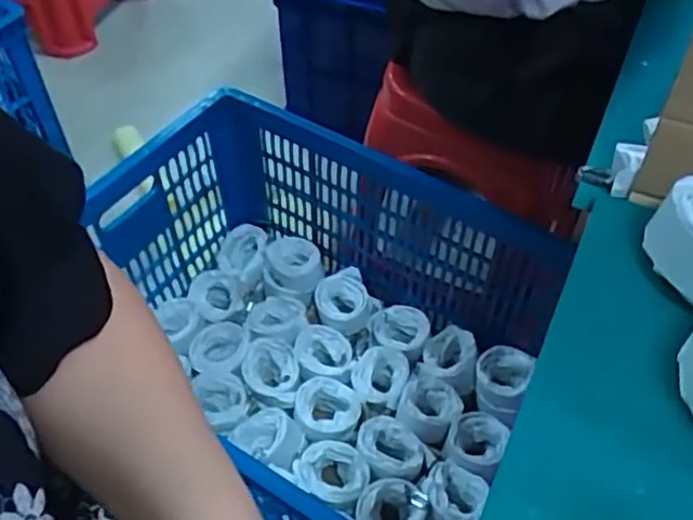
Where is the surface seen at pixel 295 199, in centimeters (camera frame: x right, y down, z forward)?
(-8.8, -10.6, 120.6)

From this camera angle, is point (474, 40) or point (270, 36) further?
point (270, 36)

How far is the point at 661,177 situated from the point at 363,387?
70.6 cm

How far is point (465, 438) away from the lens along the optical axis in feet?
3.50

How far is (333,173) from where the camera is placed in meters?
1.09

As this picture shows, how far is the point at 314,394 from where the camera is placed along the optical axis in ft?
3.64

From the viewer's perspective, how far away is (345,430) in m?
1.07

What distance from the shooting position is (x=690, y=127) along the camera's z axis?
471mm

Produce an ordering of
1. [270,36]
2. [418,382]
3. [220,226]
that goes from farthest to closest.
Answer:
1. [270,36]
2. [220,226]
3. [418,382]

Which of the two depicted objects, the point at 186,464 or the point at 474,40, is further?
the point at 474,40

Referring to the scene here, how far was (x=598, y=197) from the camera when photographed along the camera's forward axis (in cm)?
52.3

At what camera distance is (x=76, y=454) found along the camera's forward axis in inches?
13.01

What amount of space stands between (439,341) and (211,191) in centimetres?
47.5

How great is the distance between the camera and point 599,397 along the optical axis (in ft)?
1.35

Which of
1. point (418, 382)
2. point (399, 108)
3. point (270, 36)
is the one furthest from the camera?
point (270, 36)

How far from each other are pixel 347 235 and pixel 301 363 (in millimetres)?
233

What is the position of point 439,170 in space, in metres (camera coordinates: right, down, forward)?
(0.143, -0.138, 1.035)

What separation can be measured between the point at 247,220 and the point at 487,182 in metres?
0.49

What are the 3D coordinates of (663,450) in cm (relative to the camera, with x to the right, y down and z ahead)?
(18.8, 11.3, 39.1)

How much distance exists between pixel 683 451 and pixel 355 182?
0.74 meters

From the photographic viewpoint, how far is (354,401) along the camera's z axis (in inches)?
43.07

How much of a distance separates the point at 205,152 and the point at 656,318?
0.85m

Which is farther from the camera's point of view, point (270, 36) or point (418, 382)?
point (270, 36)
